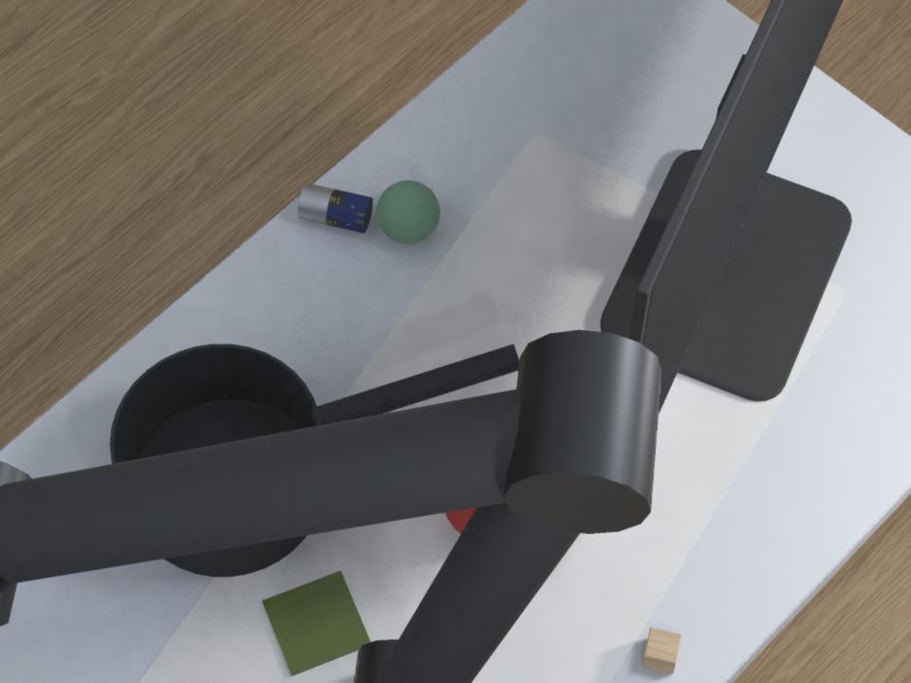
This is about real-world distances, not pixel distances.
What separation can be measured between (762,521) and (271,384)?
16.73 inches

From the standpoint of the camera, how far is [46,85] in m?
2.75

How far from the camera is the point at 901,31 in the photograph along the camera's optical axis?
2790 mm

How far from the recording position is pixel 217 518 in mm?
1138

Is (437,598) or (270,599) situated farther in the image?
(270,599)

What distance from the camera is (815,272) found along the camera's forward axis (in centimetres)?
188.2

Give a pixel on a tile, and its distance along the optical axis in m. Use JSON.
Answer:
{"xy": [316, 622], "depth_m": 1.736}

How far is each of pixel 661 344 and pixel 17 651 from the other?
58.8cm

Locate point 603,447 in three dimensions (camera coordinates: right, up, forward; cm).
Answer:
(7.2, -5.2, 104.4)

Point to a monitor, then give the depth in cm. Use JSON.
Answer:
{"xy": [710, 220], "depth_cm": 155.0}

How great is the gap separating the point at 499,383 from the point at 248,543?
0.71 m

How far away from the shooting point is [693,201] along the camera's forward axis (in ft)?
4.62

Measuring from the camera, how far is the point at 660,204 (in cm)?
191.5

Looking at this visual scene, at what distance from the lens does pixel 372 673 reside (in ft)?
4.92

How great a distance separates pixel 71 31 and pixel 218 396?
1.11 metres

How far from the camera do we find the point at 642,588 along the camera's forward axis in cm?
175.3

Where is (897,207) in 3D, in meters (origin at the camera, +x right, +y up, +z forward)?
(0.398, 0.121, 1.926)

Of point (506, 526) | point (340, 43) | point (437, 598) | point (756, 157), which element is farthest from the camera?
point (340, 43)

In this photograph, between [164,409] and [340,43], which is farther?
[340,43]
